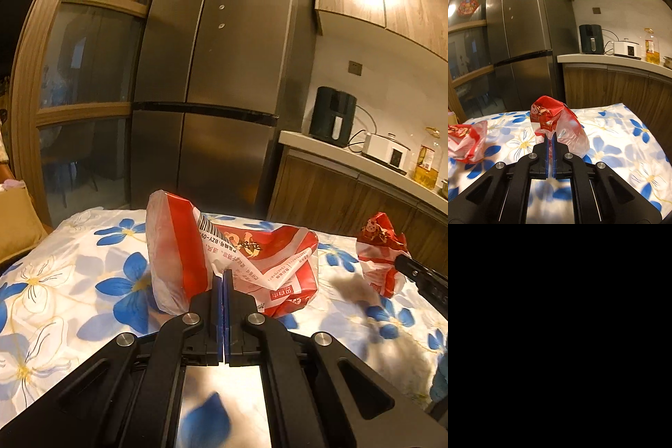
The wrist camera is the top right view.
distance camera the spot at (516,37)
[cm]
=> 57.8 centimetres
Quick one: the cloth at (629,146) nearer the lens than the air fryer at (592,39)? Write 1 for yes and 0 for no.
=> 1
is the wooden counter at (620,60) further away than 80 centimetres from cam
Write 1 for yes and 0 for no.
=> 0
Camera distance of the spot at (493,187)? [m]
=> 0.043 metres
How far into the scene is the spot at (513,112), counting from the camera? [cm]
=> 39.7 centimetres
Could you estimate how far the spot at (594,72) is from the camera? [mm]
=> 633 millimetres
